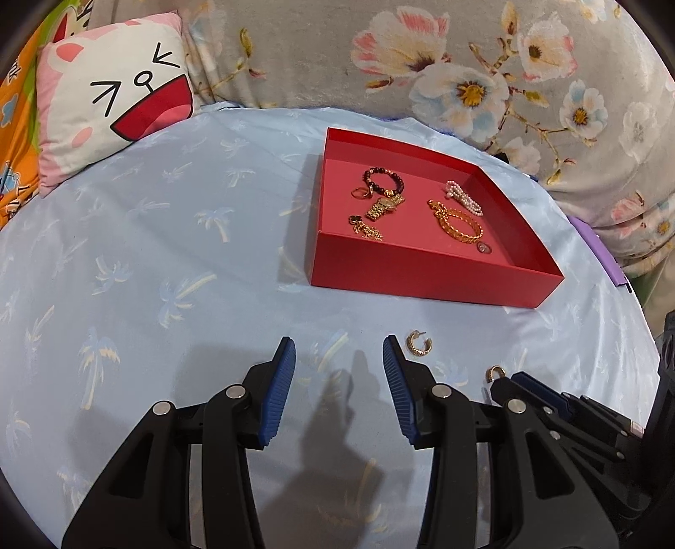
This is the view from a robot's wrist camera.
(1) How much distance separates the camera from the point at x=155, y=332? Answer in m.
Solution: 0.135 m
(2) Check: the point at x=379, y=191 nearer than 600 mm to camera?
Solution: yes
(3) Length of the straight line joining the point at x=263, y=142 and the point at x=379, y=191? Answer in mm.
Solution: 195 mm
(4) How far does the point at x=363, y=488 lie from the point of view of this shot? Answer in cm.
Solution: 10.1 cm
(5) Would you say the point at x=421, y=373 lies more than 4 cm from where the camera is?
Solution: yes
